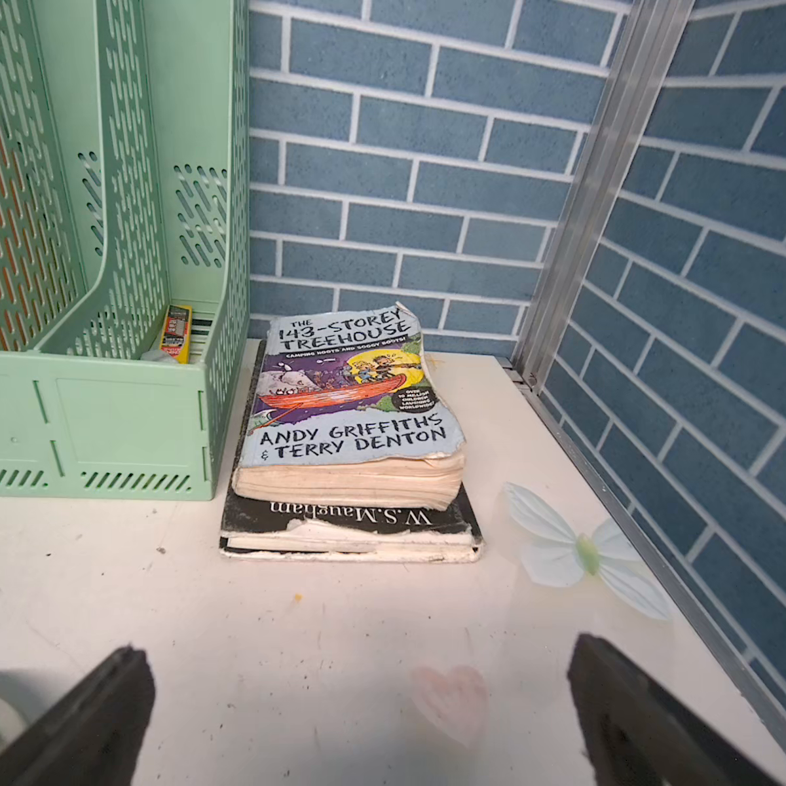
**Question:** Measure the gap from the fingertips to the black book seen at x=266, y=530. In m, please. Answer in JSON.
**Answer:** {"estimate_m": 0.158}

**Question:** What's the sideways correction so the jaws line up with the butterfly seen at x=572, y=558? In m, please. Answer in JSON. Count left as positive.
**Answer:** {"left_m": -0.141}

**Question:** If the hand keeps moving straight where it points, how far until the fingertips are level with the butterfly seen at x=572, y=558? In m, please. Answer in JSON.
**Answer:** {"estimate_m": 0.153}

